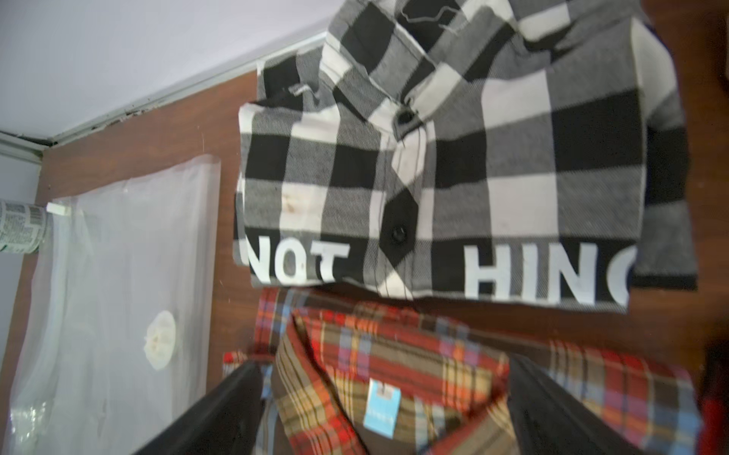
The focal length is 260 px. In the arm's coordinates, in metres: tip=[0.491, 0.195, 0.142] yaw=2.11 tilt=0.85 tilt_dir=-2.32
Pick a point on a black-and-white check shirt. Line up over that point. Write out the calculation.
Black-and-white check shirt: pixel (464, 155)
Where the gripper would land: (404, 351)
Gap right in the image ~ 0.050 m
Gap up in the image ~ 0.125 m
Image right, in the arm's axes = (cos(yaw), sin(yaw)) = (cos(2.11), sin(2.11)) = (-0.513, 0.858)
Image up, in the arm's axes = (-sin(yaw), cos(yaw)) = (-0.858, -0.513)
Move = gap right * image right + gap up * image up = 0.050 * (-0.513, 0.858) + 0.125 * (-0.858, -0.513) = (-0.133, -0.021) m
New position = tip + move = (0.491, 0.195) + (-0.133, -0.021) = (0.358, 0.174) m
Length of the move = sqrt((-0.133)**2 + (-0.021)**2) = 0.135 m
Lined up before the move (within 0.02 m)? 0.135 >= 0.02, so no
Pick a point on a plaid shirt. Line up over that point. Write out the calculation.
Plaid shirt: pixel (639, 394)
Where the gripper would land: (404, 351)
Gap right in the image ~ 0.123 m
Gap up in the image ~ -0.015 m
Image right, in the arm's axes = (cos(yaw), sin(yaw)) = (cos(2.11), sin(2.11)) = (-0.513, 0.858)
Image up, in the arm's axes = (-sin(yaw), cos(yaw)) = (-0.858, -0.513)
Move = gap right * image right + gap up * image up = 0.123 * (-0.513, 0.858) + (-0.015) * (-0.858, -0.513) = (-0.050, 0.113) m
New position = tip + move = (0.491, 0.195) + (-0.050, 0.113) = (0.441, 0.308) m
Length of the move = sqrt((-0.050)**2 + 0.113**2) = 0.124 m
Lined up before the move (within 0.02 m)? 0.124 >= 0.02, so no
